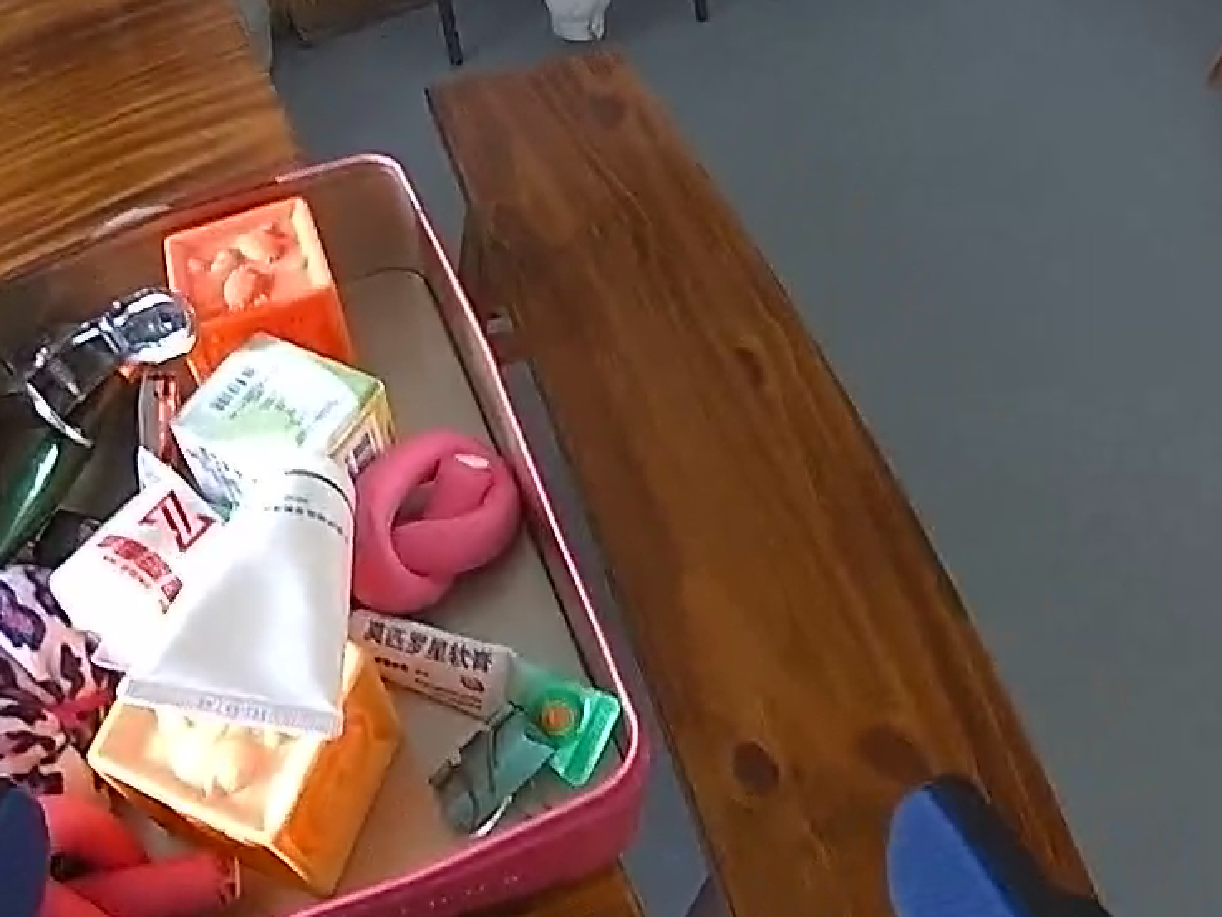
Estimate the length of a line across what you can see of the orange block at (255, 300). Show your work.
Real size ≈ 4.6 cm
Edge pixels: (197, 317), (332, 278)
Apparent size = √((332 − 197)² + (317 − 278)²) = 141 px
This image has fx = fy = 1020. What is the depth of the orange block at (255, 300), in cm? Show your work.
Distance = focal length × real size / apparent size = 1020 × 4.6 / 141 = 33.3 cm
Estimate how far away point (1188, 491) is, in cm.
112.8
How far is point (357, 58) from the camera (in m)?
1.87
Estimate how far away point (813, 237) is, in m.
1.46
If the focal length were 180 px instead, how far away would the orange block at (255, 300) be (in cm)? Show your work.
Distance = focal length × real size / apparent size = 180 × 4.6 / 141 = 5.9 cm
